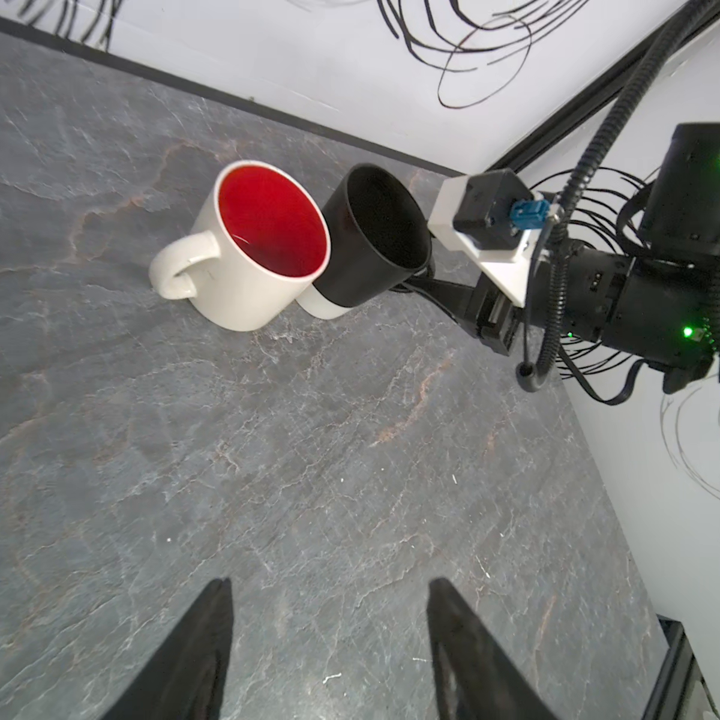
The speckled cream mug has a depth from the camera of 23.5 centimeters.
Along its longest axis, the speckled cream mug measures 10.9 centimeters.
